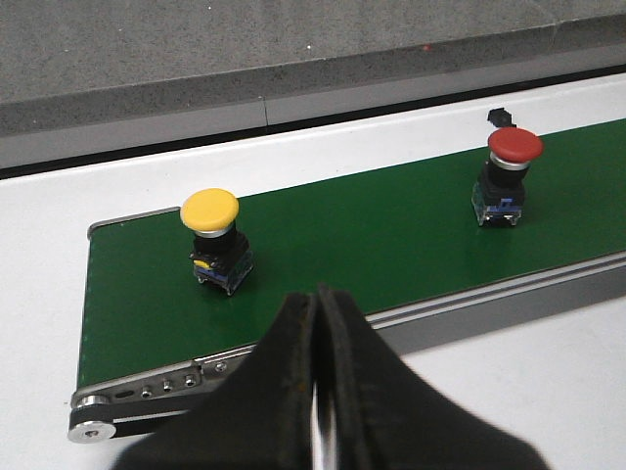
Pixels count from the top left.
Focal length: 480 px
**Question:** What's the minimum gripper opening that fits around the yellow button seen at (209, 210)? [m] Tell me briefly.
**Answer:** Approximately 0.037 meters.

